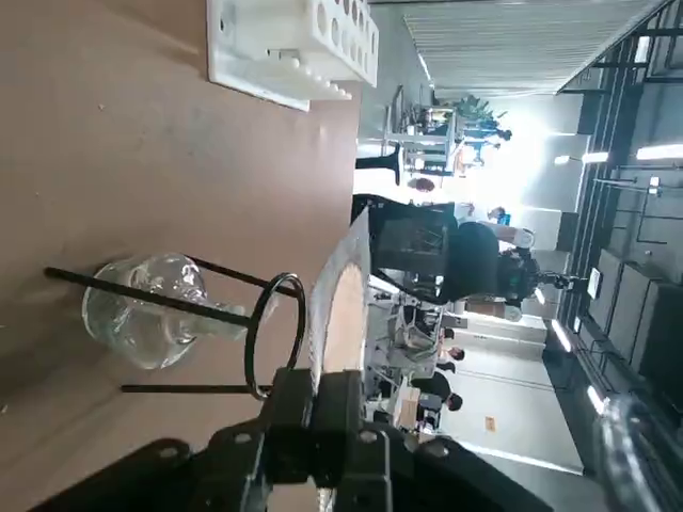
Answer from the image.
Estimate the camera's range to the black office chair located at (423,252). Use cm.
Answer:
187.8 centimeters.
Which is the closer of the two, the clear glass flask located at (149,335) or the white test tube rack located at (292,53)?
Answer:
The clear glass flask.
